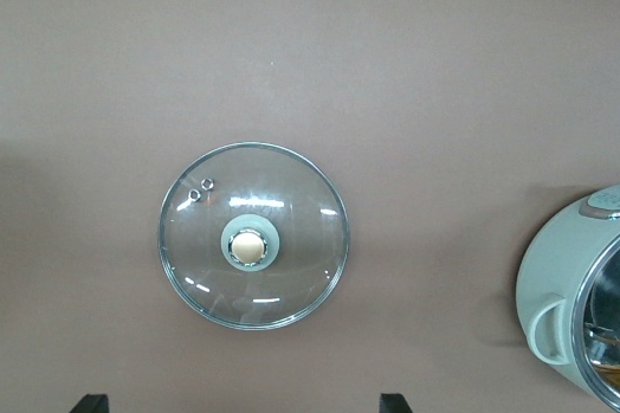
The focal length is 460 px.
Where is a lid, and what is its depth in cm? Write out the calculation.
Pixel: (253, 237)
Edge pixels: (187, 170), (320, 303)
Size in the image = √((320 - 187)² + (303 - 170)²) = 188 px
Real size ≈ 23.8 cm
Distance = focal length · real size / size in the image = 460 · 23.8 / 188 = 58.2 cm
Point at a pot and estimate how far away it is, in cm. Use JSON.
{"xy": [591, 315], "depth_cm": 49.7}
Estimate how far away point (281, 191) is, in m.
0.57
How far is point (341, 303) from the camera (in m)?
0.59
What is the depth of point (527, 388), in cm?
60.8
